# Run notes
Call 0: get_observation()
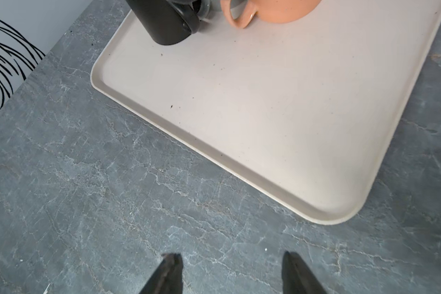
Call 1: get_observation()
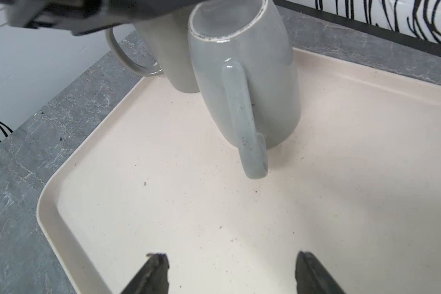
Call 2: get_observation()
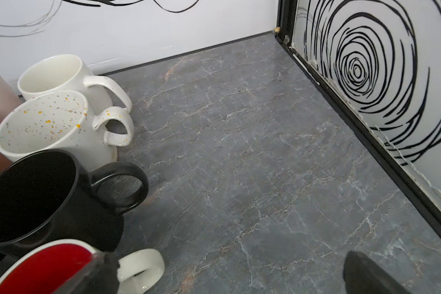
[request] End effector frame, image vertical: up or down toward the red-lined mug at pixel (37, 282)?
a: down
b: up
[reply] a
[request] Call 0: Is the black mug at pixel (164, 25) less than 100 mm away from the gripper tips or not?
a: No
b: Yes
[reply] a
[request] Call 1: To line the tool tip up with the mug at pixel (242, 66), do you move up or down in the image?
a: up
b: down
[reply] a
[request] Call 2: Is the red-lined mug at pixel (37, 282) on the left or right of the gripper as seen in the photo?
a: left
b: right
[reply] a
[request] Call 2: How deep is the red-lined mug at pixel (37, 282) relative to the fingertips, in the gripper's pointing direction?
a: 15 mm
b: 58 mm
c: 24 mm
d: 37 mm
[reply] b
